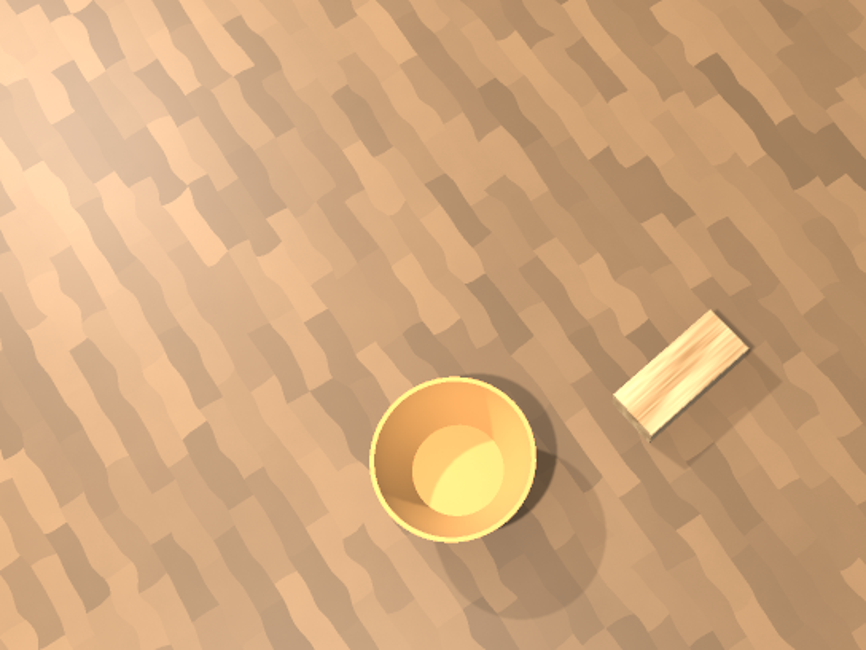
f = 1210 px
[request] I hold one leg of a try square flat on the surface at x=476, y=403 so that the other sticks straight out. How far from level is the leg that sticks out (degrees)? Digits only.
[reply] 26
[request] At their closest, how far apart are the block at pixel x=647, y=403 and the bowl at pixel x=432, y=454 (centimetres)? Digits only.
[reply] 5.2
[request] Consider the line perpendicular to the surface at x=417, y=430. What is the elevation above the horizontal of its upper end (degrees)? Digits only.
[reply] 28
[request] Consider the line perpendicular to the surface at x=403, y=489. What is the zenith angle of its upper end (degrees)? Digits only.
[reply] 63
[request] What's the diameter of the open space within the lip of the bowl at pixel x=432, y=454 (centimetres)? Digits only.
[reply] 7.8
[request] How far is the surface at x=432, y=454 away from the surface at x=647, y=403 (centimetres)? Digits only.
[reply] 11.4
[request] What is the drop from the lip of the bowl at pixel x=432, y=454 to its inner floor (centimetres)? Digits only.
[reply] 3.2
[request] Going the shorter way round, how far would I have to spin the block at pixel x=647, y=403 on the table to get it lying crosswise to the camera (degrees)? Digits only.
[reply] 40
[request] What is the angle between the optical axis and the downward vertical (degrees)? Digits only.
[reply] 18
